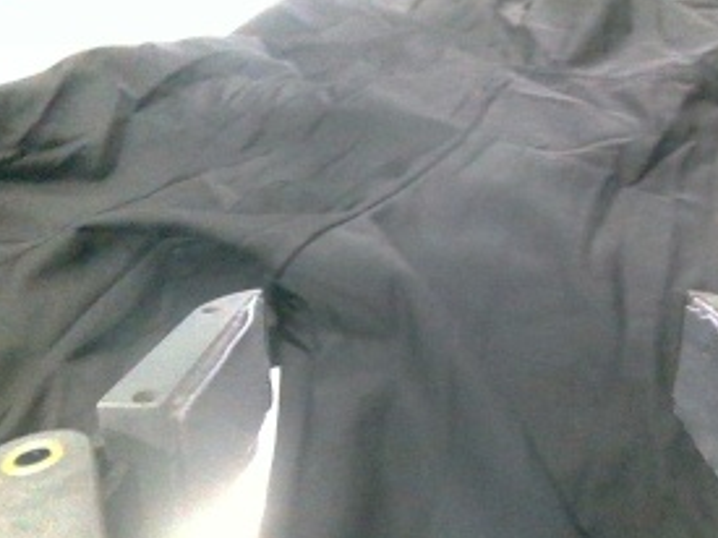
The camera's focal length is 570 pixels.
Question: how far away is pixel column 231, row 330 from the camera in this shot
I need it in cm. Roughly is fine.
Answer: 9 cm

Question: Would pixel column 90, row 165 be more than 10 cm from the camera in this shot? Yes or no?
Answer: yes

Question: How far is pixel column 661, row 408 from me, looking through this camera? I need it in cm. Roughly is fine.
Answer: 14 cm

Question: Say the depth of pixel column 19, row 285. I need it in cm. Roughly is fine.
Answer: 16 cm

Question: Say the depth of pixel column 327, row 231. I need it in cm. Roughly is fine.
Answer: 16 cm

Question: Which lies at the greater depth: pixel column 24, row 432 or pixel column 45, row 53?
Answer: pixel column 45, row 53

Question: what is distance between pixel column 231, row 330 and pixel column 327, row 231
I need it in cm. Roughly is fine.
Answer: 7 cm

